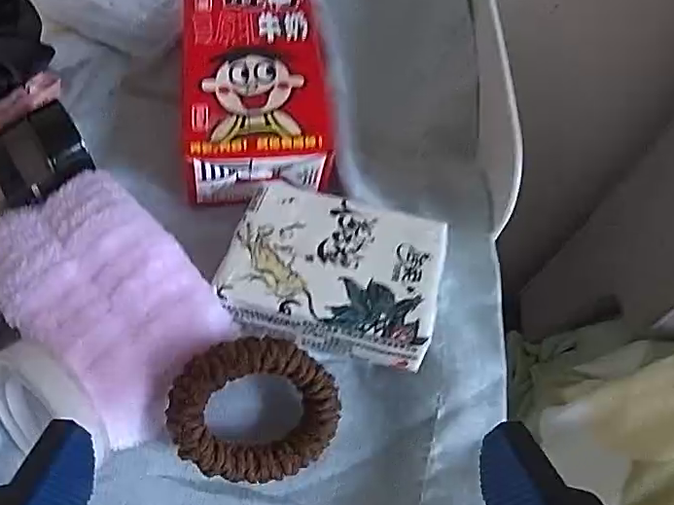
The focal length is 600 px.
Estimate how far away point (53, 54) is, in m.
0.245
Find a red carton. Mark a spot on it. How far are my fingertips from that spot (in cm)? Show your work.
Where the fingertips would meet: pixel (288, 433), depth ≈ 12.9 cm
Red carton: pixel (253, 67), depth ≈ 20.0 cm
Ahead = object depth - fingertip depth = 20.0 - 12.9 = 7.1 cm
Right of the fingertips ≈ -1.2 cm
Down from the fingertips ≈ -10.6 cm
Total distance = sqrt(ahead^2 + right^2 + down^2) = sqrt(7.1^2 + (-1.2)^2 + (-10.6)^2) = 12.8 cm
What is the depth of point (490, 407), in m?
0.174
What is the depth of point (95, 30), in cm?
24.4
